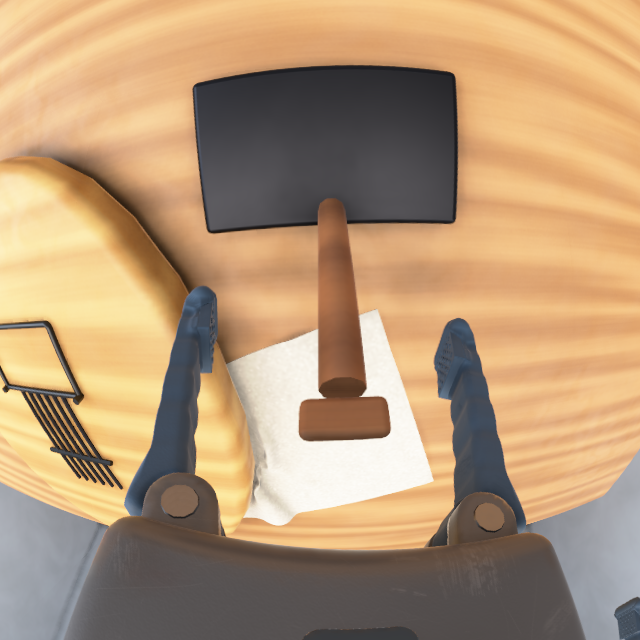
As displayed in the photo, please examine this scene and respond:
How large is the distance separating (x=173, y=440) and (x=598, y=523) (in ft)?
7.639

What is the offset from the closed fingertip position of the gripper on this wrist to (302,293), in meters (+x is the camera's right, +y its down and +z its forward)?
(-0.018, -0.022, 0.048)

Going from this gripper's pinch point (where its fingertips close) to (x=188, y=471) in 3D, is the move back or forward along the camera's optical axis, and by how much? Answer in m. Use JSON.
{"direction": "back", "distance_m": 0.100}

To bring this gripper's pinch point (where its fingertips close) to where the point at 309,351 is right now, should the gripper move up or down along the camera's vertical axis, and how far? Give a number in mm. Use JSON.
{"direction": "down", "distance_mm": 20}

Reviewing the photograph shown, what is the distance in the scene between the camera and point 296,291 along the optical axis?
22.4cm

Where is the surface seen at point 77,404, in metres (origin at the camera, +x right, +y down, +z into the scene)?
(-0.204, 0.071, 0.212)

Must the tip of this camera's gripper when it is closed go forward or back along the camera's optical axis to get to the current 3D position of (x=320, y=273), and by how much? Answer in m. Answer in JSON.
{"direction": "back", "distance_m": 0.039}

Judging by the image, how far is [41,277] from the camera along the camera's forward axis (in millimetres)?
170

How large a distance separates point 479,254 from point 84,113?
311 mm

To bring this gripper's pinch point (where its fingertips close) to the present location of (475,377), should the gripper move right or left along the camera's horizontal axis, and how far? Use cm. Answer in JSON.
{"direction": "right", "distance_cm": 6.1}

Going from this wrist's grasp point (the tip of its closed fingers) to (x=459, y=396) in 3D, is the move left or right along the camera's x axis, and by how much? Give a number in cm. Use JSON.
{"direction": "right", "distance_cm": 5.4}

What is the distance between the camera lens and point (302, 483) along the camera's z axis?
0.328 metres

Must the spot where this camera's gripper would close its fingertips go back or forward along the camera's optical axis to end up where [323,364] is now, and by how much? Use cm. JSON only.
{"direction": "back", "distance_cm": 7.2}

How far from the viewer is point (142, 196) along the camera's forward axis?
192 mm

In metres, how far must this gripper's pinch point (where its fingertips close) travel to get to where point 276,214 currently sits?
0.075

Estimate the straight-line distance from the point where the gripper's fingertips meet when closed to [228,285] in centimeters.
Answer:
8.9

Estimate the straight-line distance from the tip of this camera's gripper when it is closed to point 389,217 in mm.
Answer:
75

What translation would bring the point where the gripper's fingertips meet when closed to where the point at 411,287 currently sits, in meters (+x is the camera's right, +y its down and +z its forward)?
(0.059, -0.027, 0.045)

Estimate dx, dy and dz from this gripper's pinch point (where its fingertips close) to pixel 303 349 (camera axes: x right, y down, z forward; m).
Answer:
(-0.019, 0.019, 0.067)

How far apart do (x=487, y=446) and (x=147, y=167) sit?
9.62 inches
